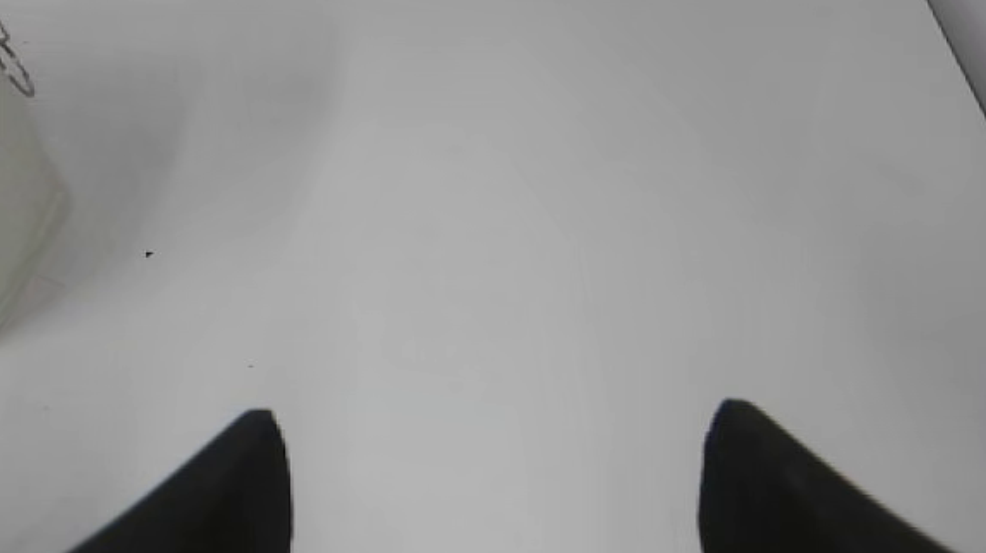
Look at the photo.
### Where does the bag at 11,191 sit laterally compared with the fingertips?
left by 20.8cm

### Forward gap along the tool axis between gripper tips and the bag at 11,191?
26.2cm

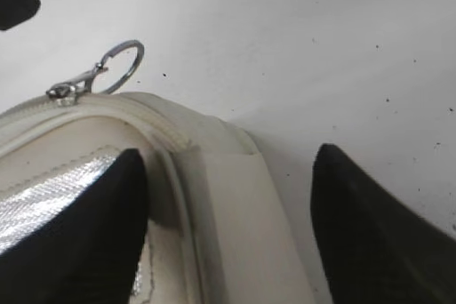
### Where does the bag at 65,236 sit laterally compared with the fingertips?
left by 3.0cm

